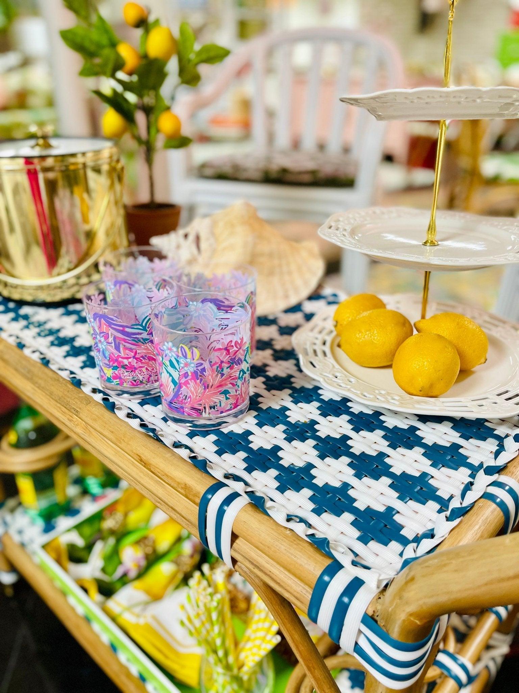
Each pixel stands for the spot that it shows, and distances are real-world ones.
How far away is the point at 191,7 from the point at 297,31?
10.1 ft

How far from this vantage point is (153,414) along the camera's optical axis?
59 centimetres

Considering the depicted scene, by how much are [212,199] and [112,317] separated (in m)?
1.23

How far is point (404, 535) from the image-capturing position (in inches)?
16.8

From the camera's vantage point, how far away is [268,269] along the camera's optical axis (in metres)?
0.91

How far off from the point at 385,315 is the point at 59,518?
0.86m

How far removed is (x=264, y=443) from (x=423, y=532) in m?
0.18

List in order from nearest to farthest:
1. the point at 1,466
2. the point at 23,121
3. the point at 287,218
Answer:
the point at 1,466
the point at 287,218
the point at 23,121

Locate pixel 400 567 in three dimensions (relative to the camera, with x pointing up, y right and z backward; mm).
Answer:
(-165, 105, -396)

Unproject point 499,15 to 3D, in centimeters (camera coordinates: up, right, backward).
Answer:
(415, 301, -665)

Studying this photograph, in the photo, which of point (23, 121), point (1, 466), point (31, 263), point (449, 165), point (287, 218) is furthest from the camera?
point (449, 165)

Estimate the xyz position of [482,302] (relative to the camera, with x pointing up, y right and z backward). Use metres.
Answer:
(0.21, 1.08, -2.57)

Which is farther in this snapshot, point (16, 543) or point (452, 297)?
point (452, 297)

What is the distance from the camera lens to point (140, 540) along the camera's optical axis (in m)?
1.01

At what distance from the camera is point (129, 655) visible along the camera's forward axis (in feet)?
2.64

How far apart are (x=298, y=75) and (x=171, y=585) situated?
17.3 feet

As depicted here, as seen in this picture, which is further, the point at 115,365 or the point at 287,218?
the point at 287,218

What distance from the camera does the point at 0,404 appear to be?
169 cm

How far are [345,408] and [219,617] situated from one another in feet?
1.14

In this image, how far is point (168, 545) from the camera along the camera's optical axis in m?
1.01

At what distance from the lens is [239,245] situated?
84 cm

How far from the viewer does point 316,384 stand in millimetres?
657

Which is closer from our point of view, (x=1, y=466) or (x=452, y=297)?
(x=1, y=466)
